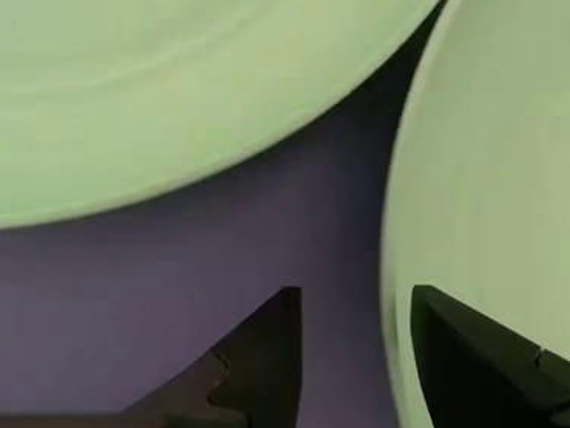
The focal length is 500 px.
- Of point (x=141, y=358) and point (x=83, y=155), which is a longer way from the camera?
- Point (x=141, y=358).
- Which one is farther, camera-wise: point (x=228, y=364) or point (x=364, y=121)?
- Point (x=364, y=121).
- distance from camera to point (x=459, y=100)?
- 12.6 centimeters.
- Let me know whether point (x=281, y=277) is farther from the camera than 30 centimeters.
- No.
